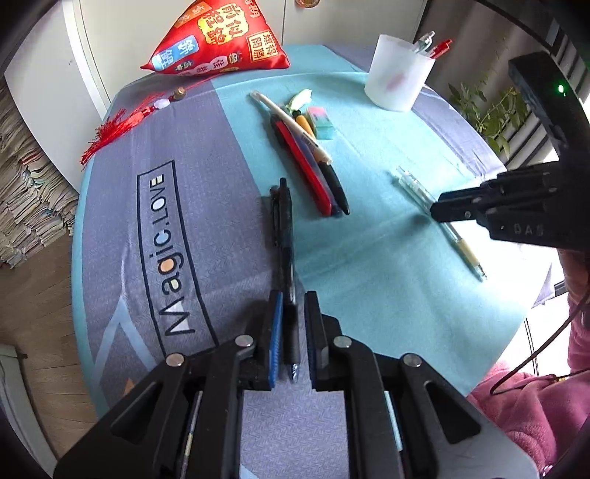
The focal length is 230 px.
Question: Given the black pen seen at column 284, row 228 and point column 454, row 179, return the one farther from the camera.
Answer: point column 454, row 179

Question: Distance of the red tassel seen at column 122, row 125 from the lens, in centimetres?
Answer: Close to 18.4 centimetres.

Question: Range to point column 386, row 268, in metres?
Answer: Looks like 0.150 metres.

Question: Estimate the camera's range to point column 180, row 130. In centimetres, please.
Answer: It's roughly 19.4 centimetres from the lens.

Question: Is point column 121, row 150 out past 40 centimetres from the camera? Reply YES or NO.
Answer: NO

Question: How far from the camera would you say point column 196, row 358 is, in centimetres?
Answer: It's 6.9 centimetres away.

